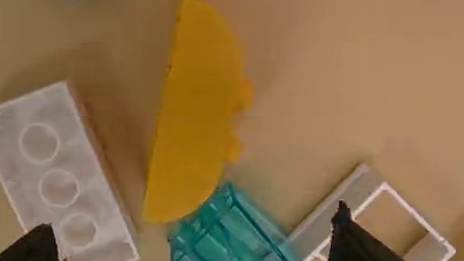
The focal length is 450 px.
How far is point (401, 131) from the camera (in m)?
0.159
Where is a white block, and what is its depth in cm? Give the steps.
Location: (36, 136)
Edge pixels: (13, 205), (103, 167)
Apparent size = sqrt((103 - 13)**2 + (205 - 167)**2) = 98 px
Actual size ~ 3.2 cm
Distance = focal length * actual size / apparent size = 450 * 3.2 / 98 = 14.7 cm
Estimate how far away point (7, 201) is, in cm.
15.8
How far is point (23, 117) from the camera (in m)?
0.140
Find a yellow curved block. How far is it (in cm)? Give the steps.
Location: (207, 87)
Edge pixels: (184, 215), (221, 17)
Apparent size = sqrt((221 - 184)**2 + (215 - 17)**2) = 201 px
Actual size ~ 5.8 cm
Distance = focal length * actual size / apparent size = 450 * 5.8 / 201 = 13.0 cm
